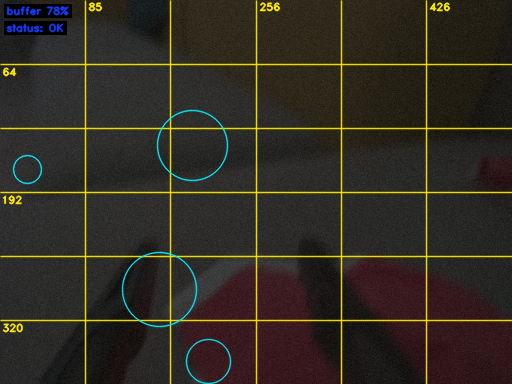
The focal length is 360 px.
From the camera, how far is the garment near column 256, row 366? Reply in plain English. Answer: I'd estimate 16.7 centimetres.
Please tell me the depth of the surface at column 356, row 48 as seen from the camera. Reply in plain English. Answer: Maybe 71.3 centimetres.
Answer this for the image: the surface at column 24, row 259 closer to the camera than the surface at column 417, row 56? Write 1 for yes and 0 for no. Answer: 1
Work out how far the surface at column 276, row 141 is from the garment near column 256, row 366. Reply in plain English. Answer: ~57.1 centimetres
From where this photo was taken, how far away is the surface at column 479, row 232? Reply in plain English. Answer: 36.6 centimetres, roughly.
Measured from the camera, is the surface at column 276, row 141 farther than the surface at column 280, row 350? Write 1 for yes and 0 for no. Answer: 1
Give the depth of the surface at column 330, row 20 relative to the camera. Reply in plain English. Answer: About 76.8 centimetres from the camera.
